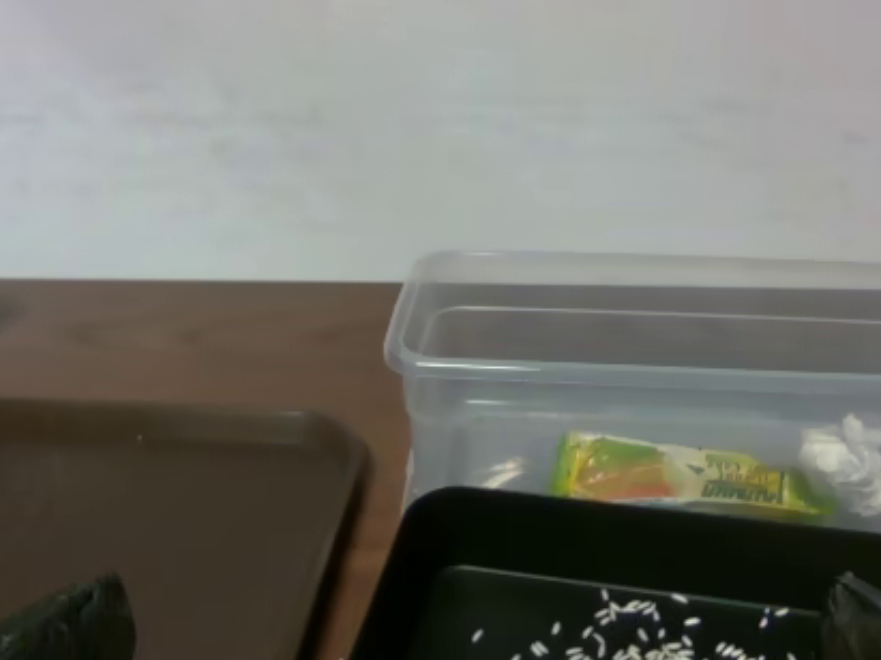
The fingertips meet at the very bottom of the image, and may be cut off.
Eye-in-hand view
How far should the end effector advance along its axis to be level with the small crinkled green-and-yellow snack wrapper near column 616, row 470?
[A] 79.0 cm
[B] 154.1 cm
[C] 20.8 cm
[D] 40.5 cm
C
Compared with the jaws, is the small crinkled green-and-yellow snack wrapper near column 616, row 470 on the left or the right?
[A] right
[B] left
A
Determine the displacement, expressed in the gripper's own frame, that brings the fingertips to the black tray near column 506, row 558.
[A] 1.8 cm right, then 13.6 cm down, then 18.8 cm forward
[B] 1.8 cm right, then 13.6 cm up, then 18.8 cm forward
A
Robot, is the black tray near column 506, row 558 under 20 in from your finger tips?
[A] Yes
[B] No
A
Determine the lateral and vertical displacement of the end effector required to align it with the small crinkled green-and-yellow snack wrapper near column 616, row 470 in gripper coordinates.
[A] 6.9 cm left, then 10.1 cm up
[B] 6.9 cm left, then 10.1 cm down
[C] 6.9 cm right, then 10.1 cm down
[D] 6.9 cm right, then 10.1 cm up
C
